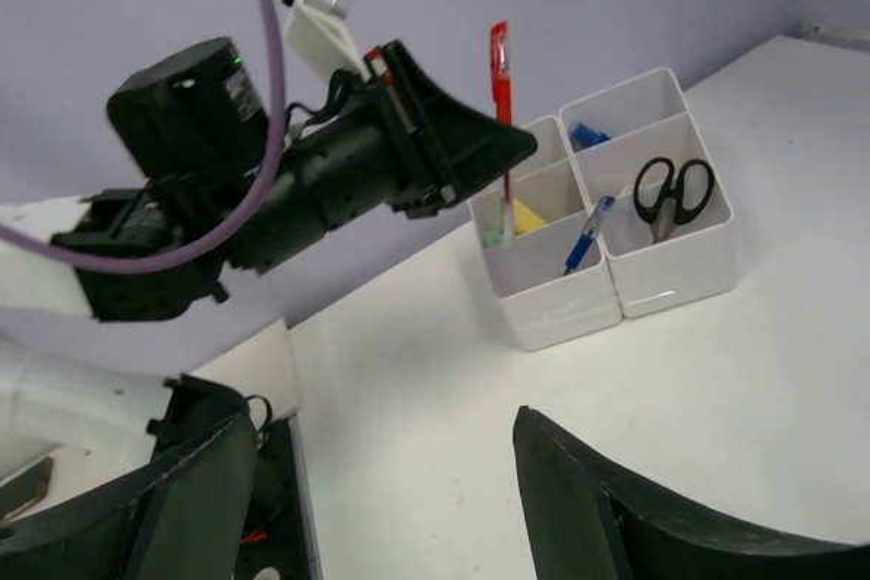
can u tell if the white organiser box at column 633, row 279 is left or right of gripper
right
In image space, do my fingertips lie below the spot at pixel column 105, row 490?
no
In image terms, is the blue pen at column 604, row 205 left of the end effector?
no
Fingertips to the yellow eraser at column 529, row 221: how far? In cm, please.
38.5 centimeters
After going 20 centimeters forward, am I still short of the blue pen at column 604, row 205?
yes
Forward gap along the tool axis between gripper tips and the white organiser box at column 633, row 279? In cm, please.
25.6 centimeters
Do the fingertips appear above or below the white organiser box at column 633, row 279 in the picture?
below
